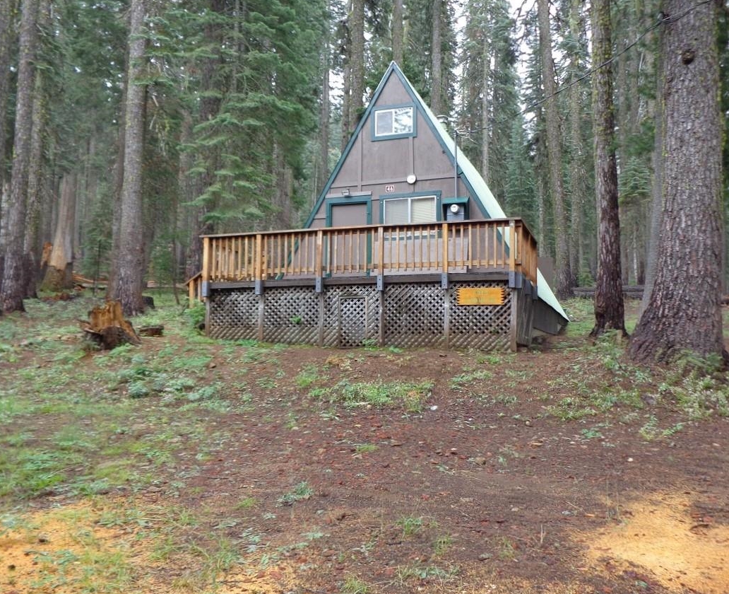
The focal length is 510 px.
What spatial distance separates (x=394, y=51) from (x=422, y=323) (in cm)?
1268

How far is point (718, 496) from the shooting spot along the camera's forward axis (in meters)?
3.84

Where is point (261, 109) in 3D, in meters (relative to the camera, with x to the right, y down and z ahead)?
(-3.28, -5.91, 15.88)

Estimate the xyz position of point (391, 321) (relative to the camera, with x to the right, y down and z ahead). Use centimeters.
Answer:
(54, 48, 1013)

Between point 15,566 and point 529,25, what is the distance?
19777mm

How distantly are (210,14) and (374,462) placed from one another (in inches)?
589

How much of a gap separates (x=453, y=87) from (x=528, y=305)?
1043 inches

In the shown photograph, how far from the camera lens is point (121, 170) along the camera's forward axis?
61.7 feet

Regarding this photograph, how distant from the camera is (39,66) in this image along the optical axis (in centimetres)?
1434

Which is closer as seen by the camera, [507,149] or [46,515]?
[46,515]

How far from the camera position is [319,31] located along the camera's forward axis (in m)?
23.5

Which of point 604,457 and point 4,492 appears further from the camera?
point 604,457

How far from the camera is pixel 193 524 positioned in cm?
335

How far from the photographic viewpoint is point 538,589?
257 cm

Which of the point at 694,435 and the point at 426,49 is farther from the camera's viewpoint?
the point at 426,49

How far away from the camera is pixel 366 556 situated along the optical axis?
2934 millimetres

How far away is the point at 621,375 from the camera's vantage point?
6706 millimetres

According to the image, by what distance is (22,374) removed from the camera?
7842 mm

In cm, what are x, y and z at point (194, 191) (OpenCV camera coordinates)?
(-656, -405, 1941)

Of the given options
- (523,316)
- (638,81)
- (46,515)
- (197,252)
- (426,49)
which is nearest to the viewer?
(46,515)

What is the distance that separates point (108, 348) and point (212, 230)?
6858mm

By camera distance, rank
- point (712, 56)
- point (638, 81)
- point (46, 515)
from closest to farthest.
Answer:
point (46, 515) < point (712, 56) < point (638, 81)

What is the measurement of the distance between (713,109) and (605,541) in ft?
21.1
